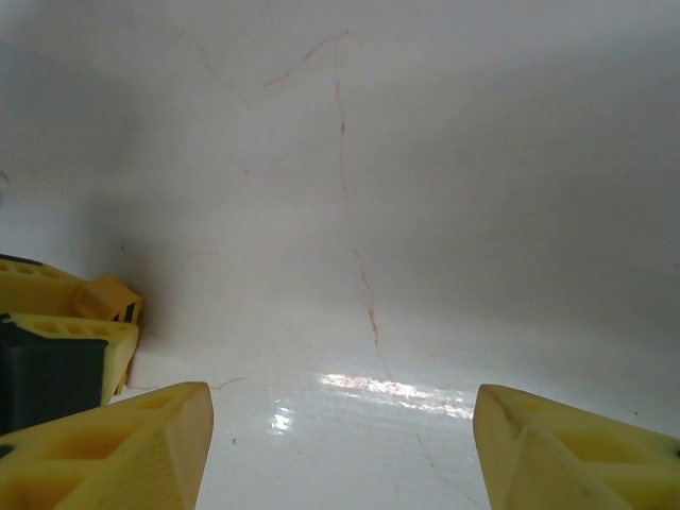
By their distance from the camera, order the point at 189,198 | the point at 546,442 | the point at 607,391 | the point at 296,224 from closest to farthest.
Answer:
the point at 546,442 < the point at 607,391 < the point at 296,224 < the point at 189,198

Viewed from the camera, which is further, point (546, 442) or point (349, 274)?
point (349, 274)

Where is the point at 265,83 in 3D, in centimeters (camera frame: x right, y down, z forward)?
(-3.1, -7.3, 17.7)

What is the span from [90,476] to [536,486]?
0.221 feet

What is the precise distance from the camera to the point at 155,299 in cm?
22.5

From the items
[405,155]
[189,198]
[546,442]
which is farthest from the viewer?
[189,198]

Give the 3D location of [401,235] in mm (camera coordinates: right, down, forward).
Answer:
(23, -7, 150)

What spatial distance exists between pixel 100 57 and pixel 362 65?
6.85 inches

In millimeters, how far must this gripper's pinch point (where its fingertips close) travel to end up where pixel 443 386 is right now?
64

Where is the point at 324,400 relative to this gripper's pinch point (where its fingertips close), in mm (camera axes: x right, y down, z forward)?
(-7, 26, 78)

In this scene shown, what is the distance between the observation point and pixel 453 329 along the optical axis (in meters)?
0.142

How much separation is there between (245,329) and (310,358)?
3.7 cm

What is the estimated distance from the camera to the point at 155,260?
0.223 m

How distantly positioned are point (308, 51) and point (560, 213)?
0.112 meters

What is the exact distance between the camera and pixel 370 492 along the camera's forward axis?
6.44 inches

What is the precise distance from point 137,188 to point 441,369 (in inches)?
7.23

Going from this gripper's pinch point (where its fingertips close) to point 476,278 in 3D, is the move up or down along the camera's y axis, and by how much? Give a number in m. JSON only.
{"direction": "up", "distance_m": 0.026}

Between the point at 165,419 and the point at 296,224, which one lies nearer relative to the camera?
the point at 165,419

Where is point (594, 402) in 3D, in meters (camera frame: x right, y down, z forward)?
(0.076, 0.043, 0.122)

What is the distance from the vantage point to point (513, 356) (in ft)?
0.435

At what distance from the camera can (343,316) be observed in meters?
0.165

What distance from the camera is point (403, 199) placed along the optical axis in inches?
5.86

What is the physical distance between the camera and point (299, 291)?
17.5 cm

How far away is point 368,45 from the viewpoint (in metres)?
0.152

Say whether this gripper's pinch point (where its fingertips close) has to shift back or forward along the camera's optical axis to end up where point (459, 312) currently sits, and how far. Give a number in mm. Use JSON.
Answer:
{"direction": "forward", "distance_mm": 47}

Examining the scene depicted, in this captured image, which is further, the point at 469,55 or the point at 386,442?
the point at 386,442

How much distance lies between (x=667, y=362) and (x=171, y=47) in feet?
0.779
